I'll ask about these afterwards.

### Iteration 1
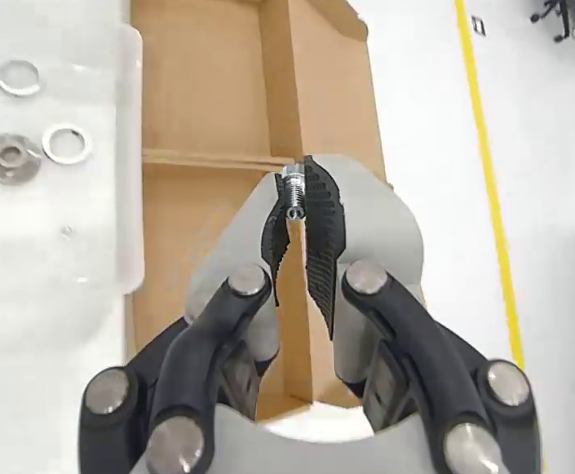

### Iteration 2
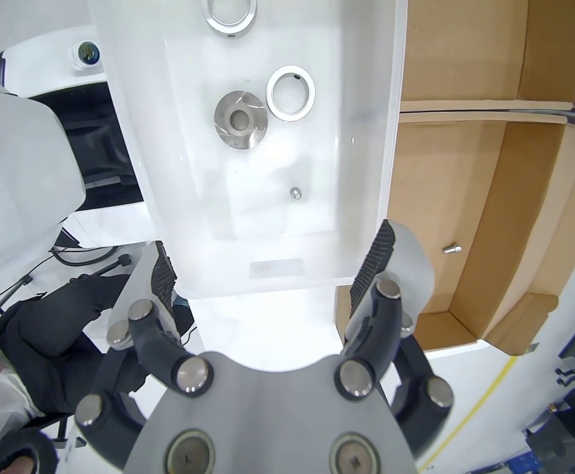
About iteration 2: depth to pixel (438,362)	1.635 metres
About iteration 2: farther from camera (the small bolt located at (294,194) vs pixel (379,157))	The small bolt located at (294,194)
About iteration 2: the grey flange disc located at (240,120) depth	0.214 metres
